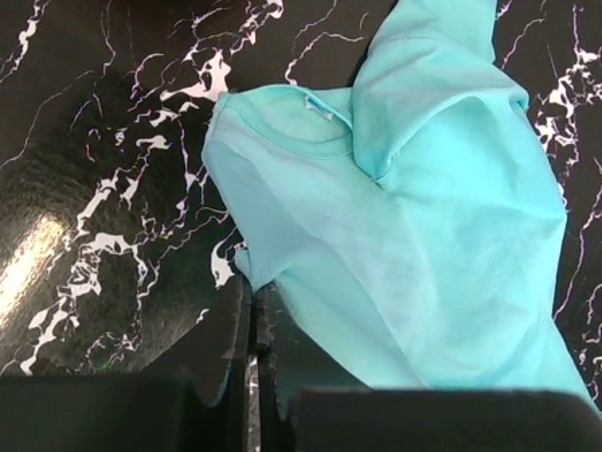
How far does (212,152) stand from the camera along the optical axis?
12.61 inches

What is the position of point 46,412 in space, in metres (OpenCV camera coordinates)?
(-0.017, 0.012, 0.033)

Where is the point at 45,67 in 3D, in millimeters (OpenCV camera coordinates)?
(-175, -108, 345)

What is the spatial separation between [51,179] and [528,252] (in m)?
0.355

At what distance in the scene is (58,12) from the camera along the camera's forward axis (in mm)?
350

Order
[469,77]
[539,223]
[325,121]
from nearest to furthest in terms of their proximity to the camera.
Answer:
[469,77] → [325,121] → [539,223]

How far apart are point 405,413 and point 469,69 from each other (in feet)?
1.231

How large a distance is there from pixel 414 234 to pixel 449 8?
0.188 metres

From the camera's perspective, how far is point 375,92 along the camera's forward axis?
1.240ft

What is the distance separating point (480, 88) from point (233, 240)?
19.6cm

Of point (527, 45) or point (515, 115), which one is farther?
point (527, 45)

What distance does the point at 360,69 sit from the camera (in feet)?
1.318

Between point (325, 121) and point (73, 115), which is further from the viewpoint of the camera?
point (325, 121)

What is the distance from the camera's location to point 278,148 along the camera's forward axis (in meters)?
0.377

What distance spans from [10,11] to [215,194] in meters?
0.187

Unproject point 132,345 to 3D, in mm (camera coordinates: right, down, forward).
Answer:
(-115, 81, 350)

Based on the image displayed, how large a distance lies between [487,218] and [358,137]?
0.122 meters

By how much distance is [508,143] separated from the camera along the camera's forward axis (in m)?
0.383

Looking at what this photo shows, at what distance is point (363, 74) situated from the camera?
1.298 feet

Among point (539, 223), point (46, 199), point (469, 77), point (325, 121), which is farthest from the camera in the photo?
point (539, 223)

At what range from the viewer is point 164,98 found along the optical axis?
368 mm

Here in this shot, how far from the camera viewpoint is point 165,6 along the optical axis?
1.226 feet

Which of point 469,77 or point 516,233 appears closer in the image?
point 469,77
